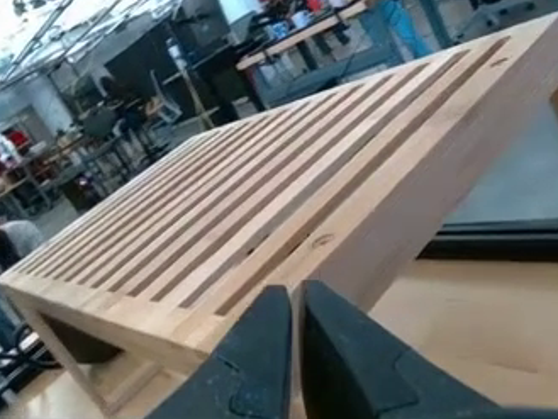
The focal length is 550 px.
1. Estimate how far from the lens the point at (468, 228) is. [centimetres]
45.2 centimetres
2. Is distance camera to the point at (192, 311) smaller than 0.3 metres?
yes
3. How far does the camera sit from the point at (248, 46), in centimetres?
351.8 centimetres
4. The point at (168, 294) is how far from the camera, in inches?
8.9 inches
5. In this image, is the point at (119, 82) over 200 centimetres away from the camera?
yes
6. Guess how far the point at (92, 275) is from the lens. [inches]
12.1 inches
